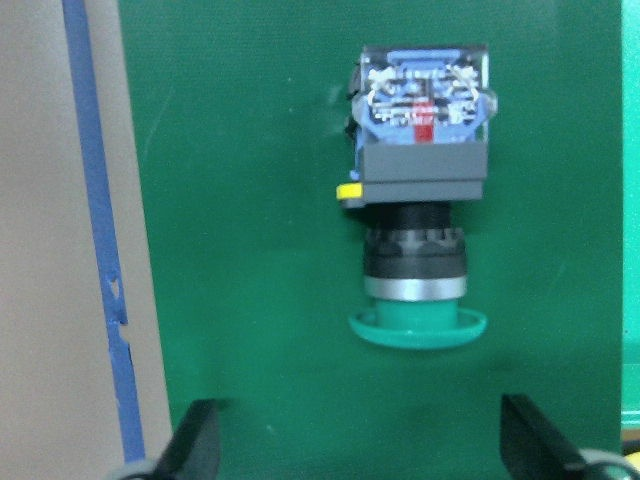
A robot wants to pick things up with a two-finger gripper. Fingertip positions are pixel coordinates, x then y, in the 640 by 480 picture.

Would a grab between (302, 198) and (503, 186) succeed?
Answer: Yes

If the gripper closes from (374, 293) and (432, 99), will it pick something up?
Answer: No

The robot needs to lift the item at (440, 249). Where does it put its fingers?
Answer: [[302, 202], [502, 194]]

